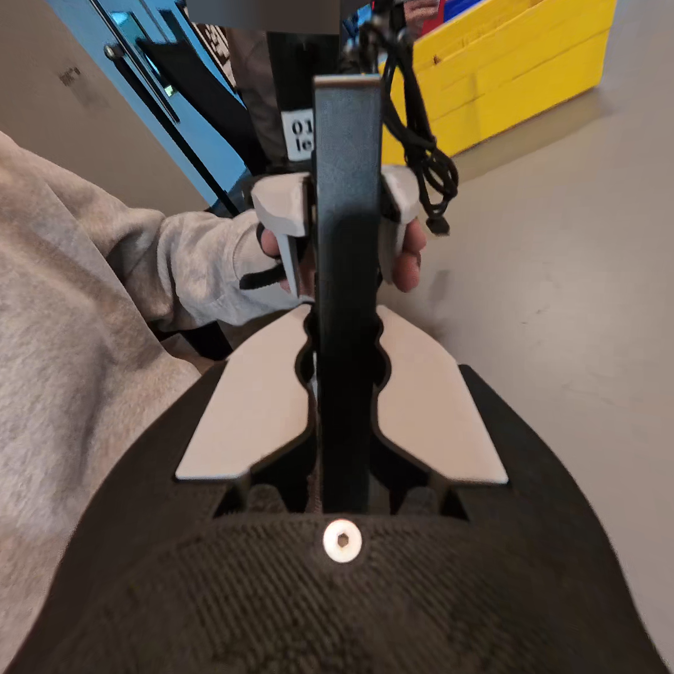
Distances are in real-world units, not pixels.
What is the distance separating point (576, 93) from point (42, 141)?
4536 mm

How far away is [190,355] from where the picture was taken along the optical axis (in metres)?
0.430

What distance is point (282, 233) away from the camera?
0.399ft

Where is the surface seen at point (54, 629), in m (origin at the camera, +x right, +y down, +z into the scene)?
(-0.040, 0.041, 0.047)

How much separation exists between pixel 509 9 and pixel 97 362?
2.256 feet

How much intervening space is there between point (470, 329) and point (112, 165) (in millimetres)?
4395

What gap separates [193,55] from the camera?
3.247 ft

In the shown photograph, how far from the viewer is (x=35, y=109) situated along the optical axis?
294.8 centimetres

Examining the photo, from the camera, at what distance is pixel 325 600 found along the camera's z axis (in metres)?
0.045

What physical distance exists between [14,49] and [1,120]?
633mm

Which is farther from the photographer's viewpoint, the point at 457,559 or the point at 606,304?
the point at 606,304

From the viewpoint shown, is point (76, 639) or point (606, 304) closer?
point (76, 639)

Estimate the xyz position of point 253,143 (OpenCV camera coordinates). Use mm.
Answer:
(-275, -647, 1017)

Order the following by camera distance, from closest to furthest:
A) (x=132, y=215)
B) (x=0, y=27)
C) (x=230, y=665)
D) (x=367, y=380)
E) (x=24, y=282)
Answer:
1. (x=230, y=665)
2. (x=367, y=380)
3. (x=24, y=282)
4. (x=132, y=215)
5. (x=0, y=27)

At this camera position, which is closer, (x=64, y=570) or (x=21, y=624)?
(x=64, y=570)

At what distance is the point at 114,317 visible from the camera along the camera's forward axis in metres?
0.308

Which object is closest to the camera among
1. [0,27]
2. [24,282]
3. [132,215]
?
[24,282]

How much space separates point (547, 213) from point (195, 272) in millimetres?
356

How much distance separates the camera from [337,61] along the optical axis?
0.603ft

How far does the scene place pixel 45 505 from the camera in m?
0.202

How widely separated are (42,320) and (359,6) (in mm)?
1140

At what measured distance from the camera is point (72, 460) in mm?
224

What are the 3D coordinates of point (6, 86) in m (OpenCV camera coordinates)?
(-2.990, -2.290, 2.820)
